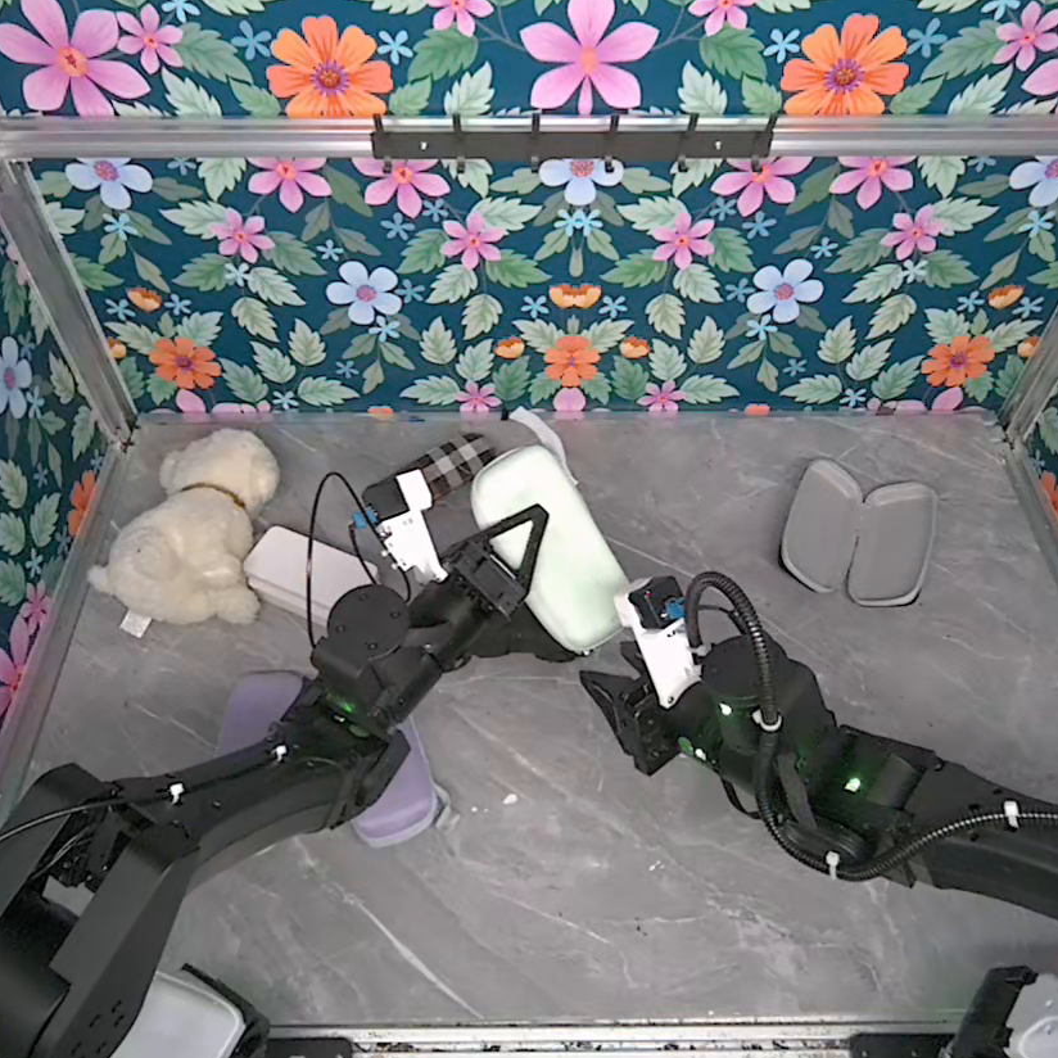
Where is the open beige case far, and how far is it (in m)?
(875, 545), 1.098 m
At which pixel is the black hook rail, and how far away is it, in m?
(537, 144), 0.948 m
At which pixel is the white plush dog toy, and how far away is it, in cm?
(177, 555), 98.1 cm
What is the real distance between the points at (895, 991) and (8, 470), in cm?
101.7
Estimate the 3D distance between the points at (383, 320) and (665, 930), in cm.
74.3
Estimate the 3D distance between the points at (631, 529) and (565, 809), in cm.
35.3
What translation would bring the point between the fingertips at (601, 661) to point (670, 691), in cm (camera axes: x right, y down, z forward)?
4.4, 0.7, -9.4
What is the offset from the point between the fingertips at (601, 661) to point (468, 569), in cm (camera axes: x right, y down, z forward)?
-10.8, -8.5, -9.5
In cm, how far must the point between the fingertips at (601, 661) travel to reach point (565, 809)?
19.5
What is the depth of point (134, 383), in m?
1.229
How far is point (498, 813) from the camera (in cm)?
90.5
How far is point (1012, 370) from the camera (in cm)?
121.8
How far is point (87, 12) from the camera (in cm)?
86.4
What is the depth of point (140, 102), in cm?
93.6
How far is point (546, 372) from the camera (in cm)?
121.5
